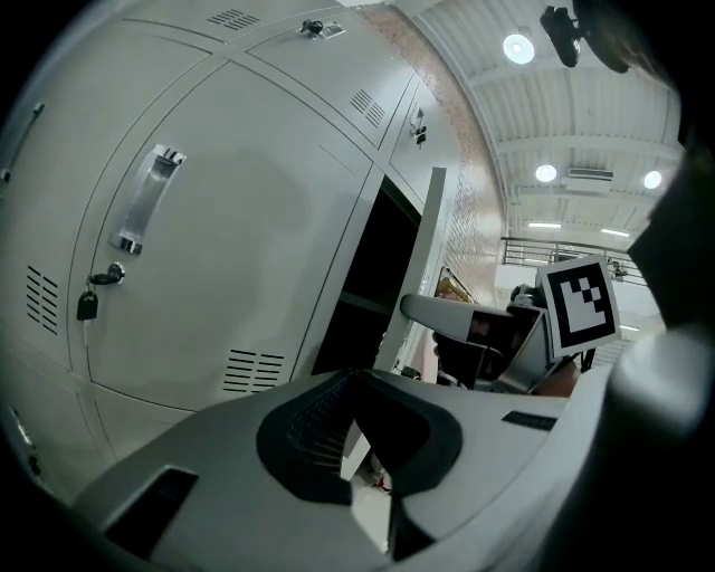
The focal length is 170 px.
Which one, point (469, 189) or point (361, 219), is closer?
point (361, 219)

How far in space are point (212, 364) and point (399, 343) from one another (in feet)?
0.678

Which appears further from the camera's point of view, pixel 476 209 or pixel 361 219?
pixel 476 209

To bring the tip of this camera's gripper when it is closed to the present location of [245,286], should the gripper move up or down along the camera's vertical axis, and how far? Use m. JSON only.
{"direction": "up", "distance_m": 0.051}

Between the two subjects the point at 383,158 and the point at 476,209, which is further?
the point at 476,209

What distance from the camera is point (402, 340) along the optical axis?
0.550 feet

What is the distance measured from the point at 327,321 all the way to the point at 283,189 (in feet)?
0.580

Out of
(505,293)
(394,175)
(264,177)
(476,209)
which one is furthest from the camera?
(505,293)

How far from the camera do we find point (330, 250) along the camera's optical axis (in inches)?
8.56

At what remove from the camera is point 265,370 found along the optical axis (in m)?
0.182

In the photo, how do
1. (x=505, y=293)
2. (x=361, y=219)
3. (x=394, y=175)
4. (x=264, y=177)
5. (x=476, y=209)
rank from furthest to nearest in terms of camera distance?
1. (x=505, y=293)
2. (x=476, y=209)
3. (x=394, y=175)
4. (x=361, y=219)
5. (x=264, y=177)

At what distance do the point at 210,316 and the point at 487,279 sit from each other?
4089 mm

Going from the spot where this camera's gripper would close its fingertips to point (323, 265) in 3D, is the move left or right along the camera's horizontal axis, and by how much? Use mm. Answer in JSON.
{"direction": "left", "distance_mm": 50}

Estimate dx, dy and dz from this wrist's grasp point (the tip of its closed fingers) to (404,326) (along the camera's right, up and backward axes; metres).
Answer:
(0.043, 0.009, -0.059)

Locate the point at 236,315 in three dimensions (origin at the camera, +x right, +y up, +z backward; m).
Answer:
(-0.128, -0.034, -0.156)

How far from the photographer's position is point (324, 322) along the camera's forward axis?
22.8 centimetres

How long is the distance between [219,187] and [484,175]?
3709mm

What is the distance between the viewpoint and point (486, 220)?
2441 mm

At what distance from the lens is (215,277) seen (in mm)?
139

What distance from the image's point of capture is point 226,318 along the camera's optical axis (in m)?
0.150

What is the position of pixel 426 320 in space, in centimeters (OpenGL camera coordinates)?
(6.5, -3.4, -14.8)

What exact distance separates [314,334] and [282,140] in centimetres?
24.8

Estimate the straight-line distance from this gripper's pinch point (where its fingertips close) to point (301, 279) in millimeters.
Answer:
130

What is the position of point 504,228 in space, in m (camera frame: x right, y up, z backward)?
(4.548, 1.705, -4.046)

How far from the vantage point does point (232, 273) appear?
0.149 metres

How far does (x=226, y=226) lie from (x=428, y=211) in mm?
226

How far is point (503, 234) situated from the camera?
400.0 cm
